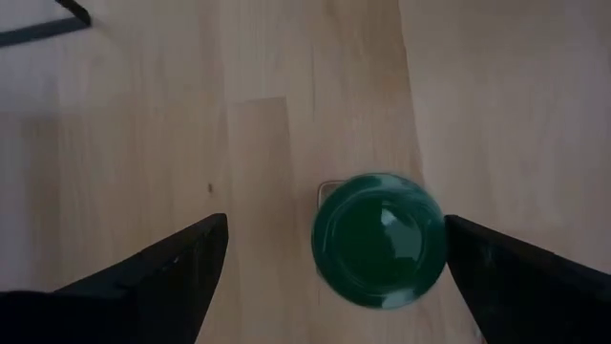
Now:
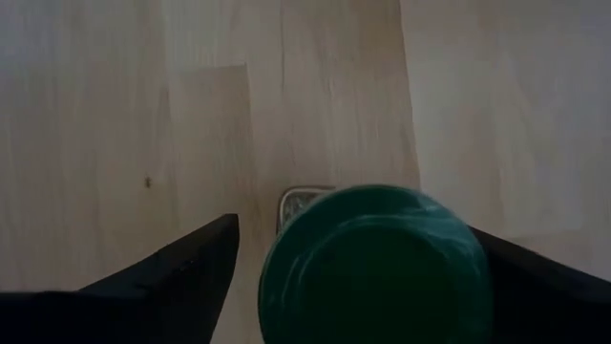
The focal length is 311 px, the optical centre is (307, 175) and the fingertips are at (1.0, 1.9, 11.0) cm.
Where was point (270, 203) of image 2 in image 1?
[306, 195]
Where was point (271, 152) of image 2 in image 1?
[306, 159]
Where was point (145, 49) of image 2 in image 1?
[208, 86]
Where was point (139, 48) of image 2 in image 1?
[204, 85]
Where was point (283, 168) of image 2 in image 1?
[315, 170]
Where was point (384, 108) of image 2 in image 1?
[394, 125]
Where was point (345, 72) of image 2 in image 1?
[362, 99]
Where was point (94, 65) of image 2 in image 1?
[171, 99]
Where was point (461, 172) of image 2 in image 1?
[460, 175]
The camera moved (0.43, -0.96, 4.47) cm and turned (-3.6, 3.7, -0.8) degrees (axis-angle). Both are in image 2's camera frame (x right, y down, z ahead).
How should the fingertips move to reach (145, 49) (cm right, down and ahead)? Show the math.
In image 1: (208, 86)
Lens distortion: small
With the camera's turn undone = (208, 86) rotated by (3.6, -3.7, 0.8) degrees = (185, 60)
Disparity in x = 185 − 145 = 40 px
Pixels from centre = 185 − 307 = -122 px
Depth = (focal length × move right − pixels from centre × move ahead) / disparity = (311 × 0.43 − (-122) × 4.47) / 40 = (133.73 − (-545.34)) / 40 = 679.07 / 40 = 17.0 cm
Right of the camera ≈ -9.0 cm
Down from the camera ≈ -7.0 cm
From the fingertips = (right, down, depth) − fingertips = (-9.0, -7.0, 17.0) − (1.0, 1.9, 11.0) = (-10.0, -8.9, 6.0) cm
Is that point where the fingertips would close? no
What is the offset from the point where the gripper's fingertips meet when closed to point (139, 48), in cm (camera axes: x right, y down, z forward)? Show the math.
In image 1: (204, 85)
Lens distortion: small
With the camera's turn undone = (204, 85) rotated by (3.6, -3.7, 0.8) degrees = (180, 59)
Disparity in x = 180 − 139 = 41 px
Pixels from centre = 180 − 307 = -127 px
Depth = (focal length × move right − pixels from centre × move ahead) / disparity = (311 × 0.43 − (-127) × 4.47) / 41 = (133.73 − (-567.69)) / 41 = 701.42 / 41 = 17.1 cm
Right of the camera = (x − centre x) × depth / focal length = (139 − 307) × 17.1 / 311 = -9.2 cm
Down from the camera = (y − centre y) × depth / focal length = (48 − 175) × 17.1 / 311 = -7.0 cm
From the fingertips = (right, down, depth) − fingertips = (-9.2, -7.0, 17.1) − (1.0, 1.9, 11.0) = (-10.2, -8.9, 6.1) cm
Is that point where the fingertips would close? no
